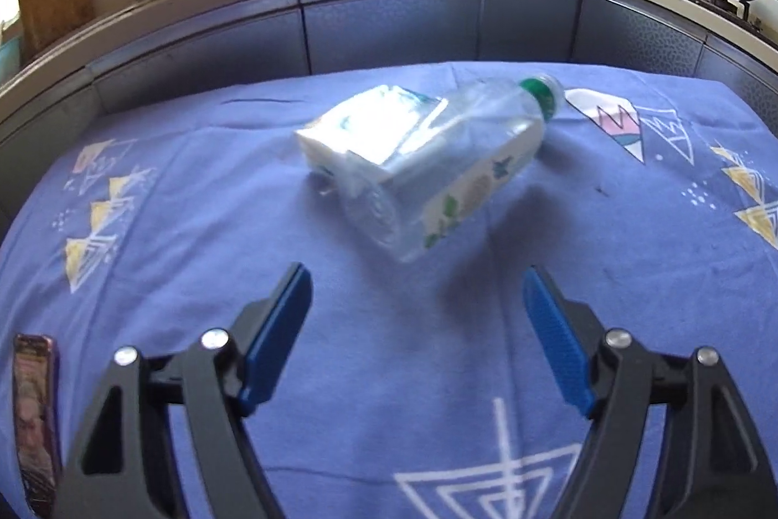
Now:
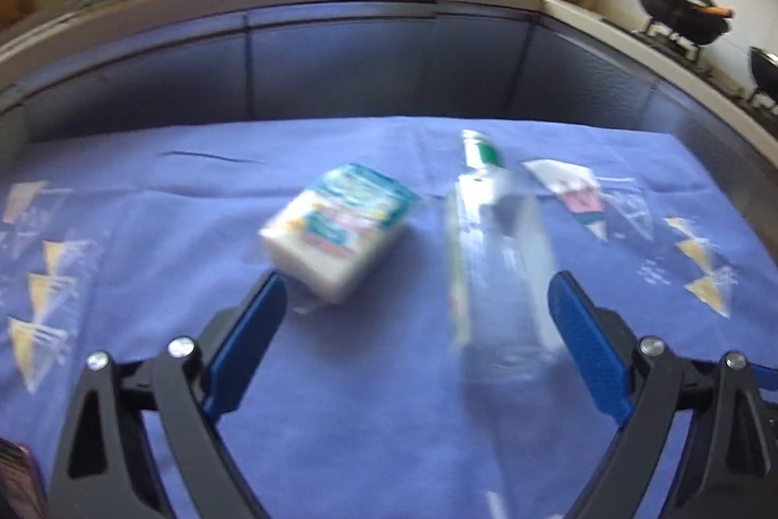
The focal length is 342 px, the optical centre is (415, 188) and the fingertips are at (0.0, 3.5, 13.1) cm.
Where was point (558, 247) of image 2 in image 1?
[592, 163]
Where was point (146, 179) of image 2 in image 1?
[206, 120]
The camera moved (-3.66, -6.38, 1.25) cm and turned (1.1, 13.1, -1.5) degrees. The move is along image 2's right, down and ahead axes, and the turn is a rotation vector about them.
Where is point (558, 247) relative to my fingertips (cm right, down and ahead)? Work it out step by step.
Same point in image 1: (592, 163)
Lens distortion: too large to triangulate
Depth ≈ 27.0 cm
Right of the camera ≈ 12.2 cm
Down from the camera ≈ 5.1 cm
From the fingertips = (right, down, depth) − fingertips = (12.2, 5.1, 27.0) − (0.0, 3.5, 13.1) = (12.2, 1.6, 13.9) cm
Would closing now pinch that exact spot? no
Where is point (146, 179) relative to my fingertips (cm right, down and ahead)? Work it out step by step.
Same point in image 1: (206, 120)
Lens distortion: too large to triangulate
Depth ≈ 23.8 cm
Right of the camera ≈ -24.3 cm
Down from the camera ≈ -0.7 cm
From the fingertips = (right, down, depth) − fingertips = (-24.3, -0.7, 23.8) − (0.0, 3.5, 13.1) = (-24.3, -4.2, 10.7) cm
Would closing now pinch that exact spot? no
